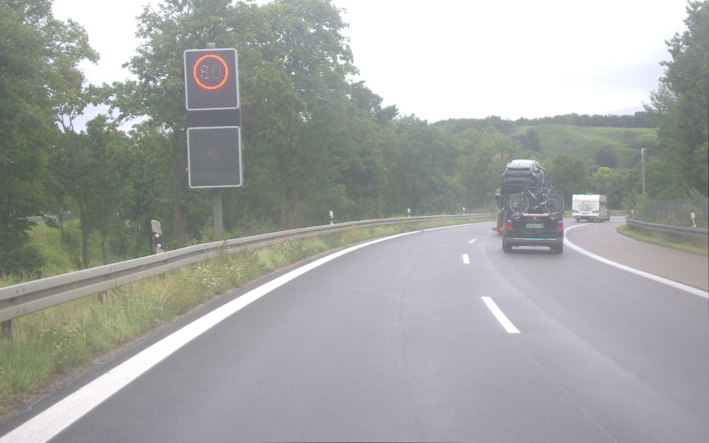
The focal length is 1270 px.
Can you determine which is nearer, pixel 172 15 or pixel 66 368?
pixel 66 368

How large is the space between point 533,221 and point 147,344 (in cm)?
2666

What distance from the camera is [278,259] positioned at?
93.1 ft

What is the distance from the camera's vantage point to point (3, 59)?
1333 inches

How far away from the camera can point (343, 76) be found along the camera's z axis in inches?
2597

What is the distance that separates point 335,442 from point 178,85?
3174 cm

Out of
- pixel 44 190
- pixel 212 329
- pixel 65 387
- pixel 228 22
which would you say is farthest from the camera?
pixel 44 190

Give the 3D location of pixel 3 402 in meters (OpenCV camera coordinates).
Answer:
(-2.42, 1.27, 8.77)

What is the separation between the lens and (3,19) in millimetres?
32390

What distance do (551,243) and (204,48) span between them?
12.1 m

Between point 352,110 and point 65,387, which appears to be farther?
point 352,110

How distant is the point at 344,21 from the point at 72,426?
197 feet

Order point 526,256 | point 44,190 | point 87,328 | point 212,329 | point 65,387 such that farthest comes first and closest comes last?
point 44,190, point 526,256, point 212,329, point 87,328, point 65,387

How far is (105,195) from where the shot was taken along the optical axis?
233ft

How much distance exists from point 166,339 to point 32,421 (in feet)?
17.6

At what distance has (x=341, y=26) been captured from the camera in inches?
2627

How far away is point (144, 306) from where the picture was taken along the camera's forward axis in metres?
15.1

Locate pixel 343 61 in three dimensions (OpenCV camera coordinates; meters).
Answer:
(-0.46, -8.22, 67.22)

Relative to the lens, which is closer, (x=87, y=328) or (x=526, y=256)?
(x=87, y=328)

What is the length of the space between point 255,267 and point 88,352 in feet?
41.9

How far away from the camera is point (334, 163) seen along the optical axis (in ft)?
225

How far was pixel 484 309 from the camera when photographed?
18431 mm

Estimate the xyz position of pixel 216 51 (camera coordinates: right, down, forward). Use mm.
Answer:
(-3578, -4335, 33357)
